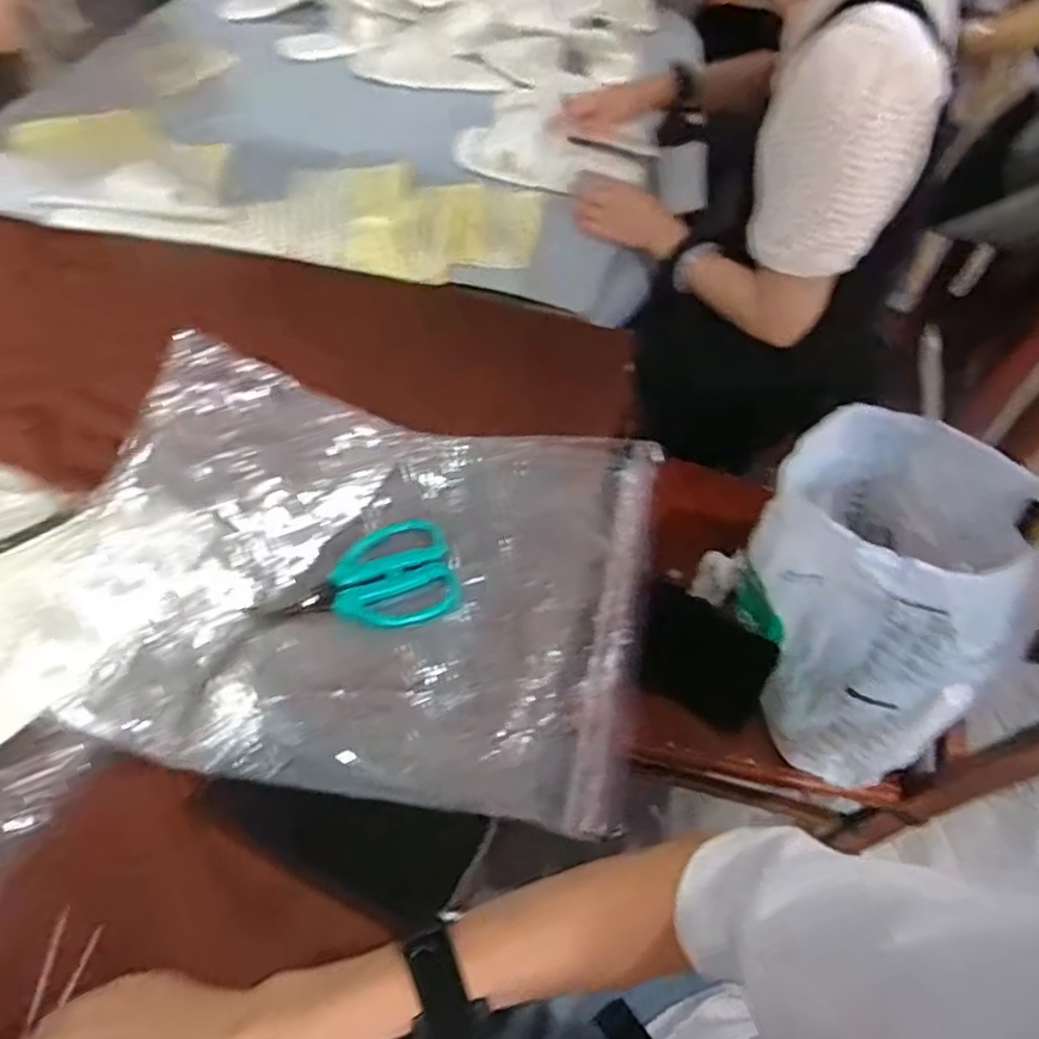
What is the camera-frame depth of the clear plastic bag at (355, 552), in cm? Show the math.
Edges: (96, 529), (638, 635)
Real size parallel to the image plane: about 37.2 cm
Apparent size = sqrt((638 - 96)^2 + (635 - 529)^2) = 552 px
Focal length: about 740 px
Depth = focal length * real size / apparent size = 740 * 37.2 / 552 = 49.9 cm
